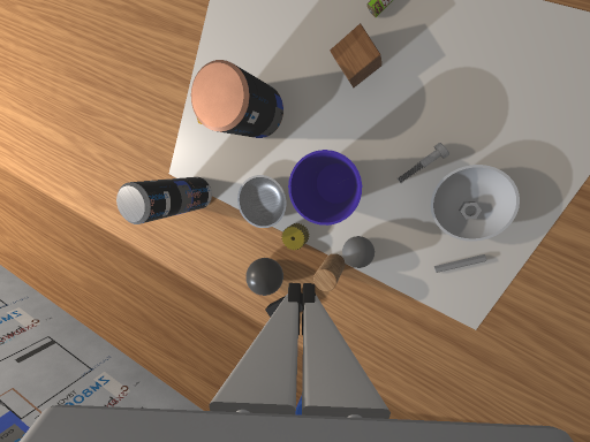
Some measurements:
Q: How far does the camera sit from point x=96, y=404?
A: about 20 inches
Q: What is the Euclidean distance between the bowl at x=478, y=190 and the cylinder at x=328, y=272?
A: about 8 inches
Q: Looking at this photo, would you say the gear at x=295, y=236 is nearer to the camera than the bowl at x=478, y=190?
A: no
Q: Say the depth of the cylinder at x=328, y=272.
A: about 14 inches
Q: For this image, is point x=151, y=241 less than 50 inches away from the camera?
A: yes
Q: How far into the scene is the bolt at x=426, y=161, counting from the camera?
A: about 13 inches
